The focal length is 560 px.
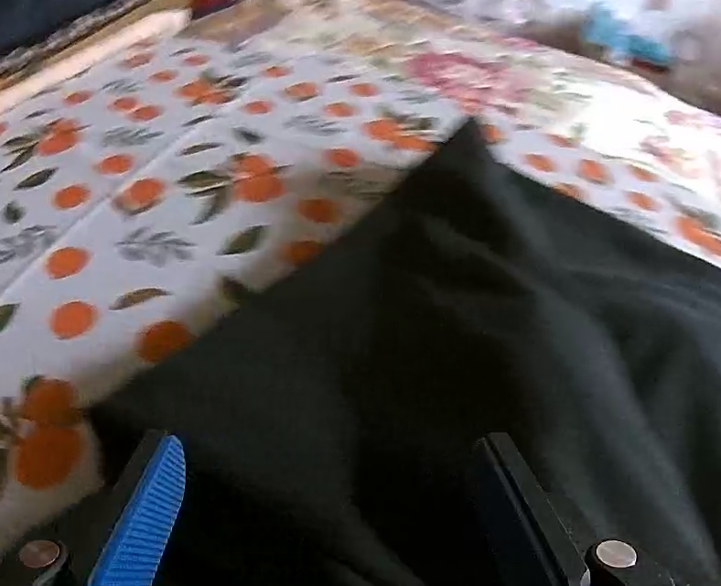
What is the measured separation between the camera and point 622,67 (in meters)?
1.557

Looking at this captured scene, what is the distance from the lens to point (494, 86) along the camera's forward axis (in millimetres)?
1081

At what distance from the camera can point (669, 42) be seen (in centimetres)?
163.0

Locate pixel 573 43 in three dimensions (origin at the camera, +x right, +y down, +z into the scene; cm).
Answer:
(76.1, -87.9, 178.0)

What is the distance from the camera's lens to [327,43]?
1135mm

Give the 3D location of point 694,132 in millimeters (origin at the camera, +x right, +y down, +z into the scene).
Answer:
(752, -358, 1080)

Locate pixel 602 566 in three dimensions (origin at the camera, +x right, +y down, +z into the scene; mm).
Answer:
(35, 39, 69)

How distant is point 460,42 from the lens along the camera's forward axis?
1.231m

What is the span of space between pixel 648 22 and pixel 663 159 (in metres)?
1.027

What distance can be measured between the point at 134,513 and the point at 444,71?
1.150 meters

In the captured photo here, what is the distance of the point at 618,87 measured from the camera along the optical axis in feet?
3.898

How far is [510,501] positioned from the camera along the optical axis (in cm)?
8.8

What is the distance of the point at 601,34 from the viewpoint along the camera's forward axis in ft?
5.280

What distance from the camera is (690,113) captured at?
1.149 meters
